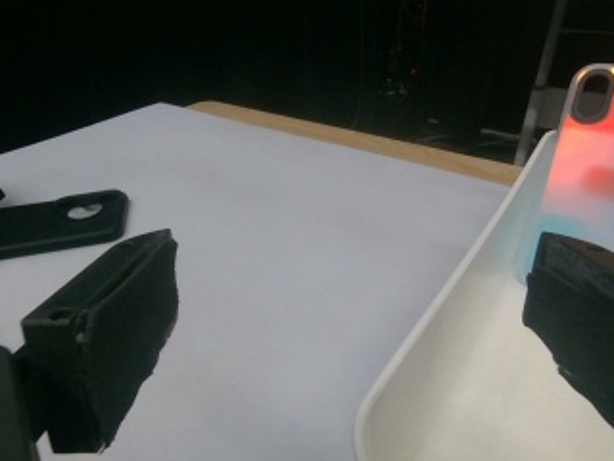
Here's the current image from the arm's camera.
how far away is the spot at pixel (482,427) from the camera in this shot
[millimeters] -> 205mm
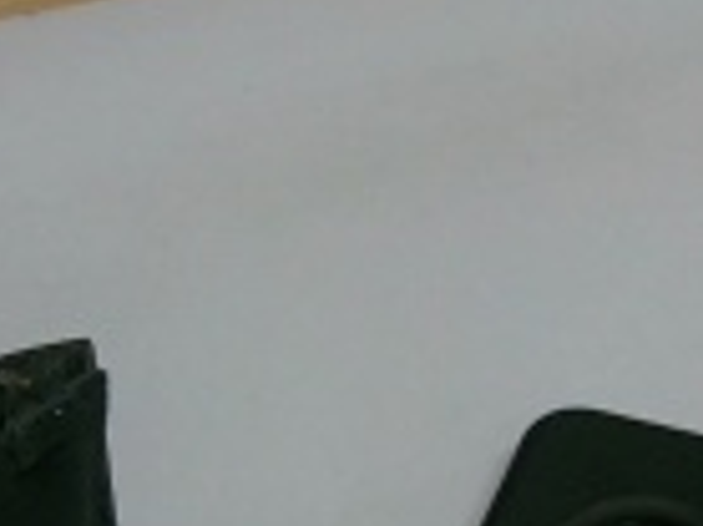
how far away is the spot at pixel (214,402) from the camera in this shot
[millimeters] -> 244mm
